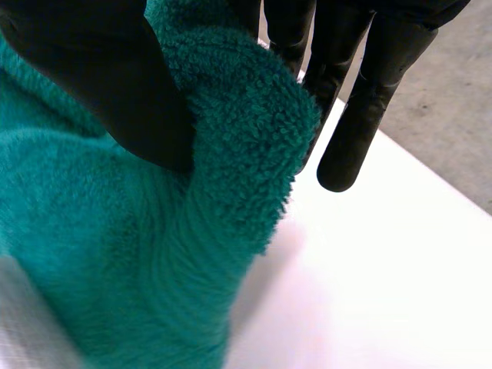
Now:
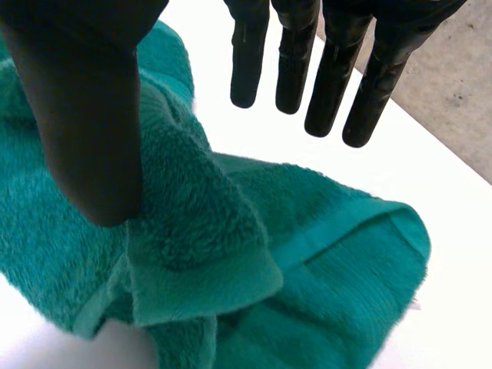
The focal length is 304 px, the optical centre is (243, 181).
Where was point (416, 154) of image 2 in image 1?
[385, 168]
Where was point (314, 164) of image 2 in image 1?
hidden
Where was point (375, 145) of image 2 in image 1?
hidden
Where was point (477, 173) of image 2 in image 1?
[449, 184]
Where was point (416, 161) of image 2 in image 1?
[385, 175]
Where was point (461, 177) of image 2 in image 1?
[434, 190]
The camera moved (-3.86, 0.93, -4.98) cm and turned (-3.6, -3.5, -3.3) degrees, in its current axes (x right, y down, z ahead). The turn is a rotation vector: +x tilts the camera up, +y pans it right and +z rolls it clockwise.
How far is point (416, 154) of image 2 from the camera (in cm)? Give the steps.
Match in image 1: (385, 168)
Lens distortion: small
Corrected for the turn = (385, 168) rotated by (3.6, 3.5, 3.3) degrees = (410, 157)
Parallax in x = 410 - 416 = -6 px, too small to triangulate
Estimated depth ~ 51.2 cm
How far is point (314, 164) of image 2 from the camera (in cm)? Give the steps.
Match in image 1: hidden, so can't triangulate
Estimated depth ~ 40.3 cm
